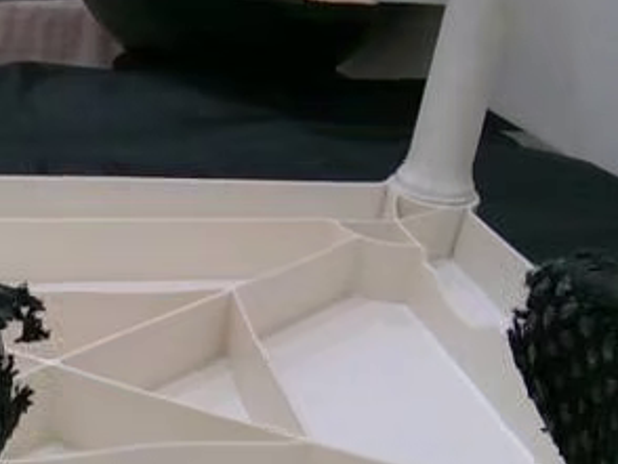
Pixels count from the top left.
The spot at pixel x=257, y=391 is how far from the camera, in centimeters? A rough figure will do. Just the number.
28
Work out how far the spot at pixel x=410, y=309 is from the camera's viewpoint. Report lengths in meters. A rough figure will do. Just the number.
0.37
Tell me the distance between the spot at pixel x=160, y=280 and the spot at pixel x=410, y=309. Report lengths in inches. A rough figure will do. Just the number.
4
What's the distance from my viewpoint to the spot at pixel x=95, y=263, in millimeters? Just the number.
345
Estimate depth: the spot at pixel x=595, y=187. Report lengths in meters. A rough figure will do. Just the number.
0.64
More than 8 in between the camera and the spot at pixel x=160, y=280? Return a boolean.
true
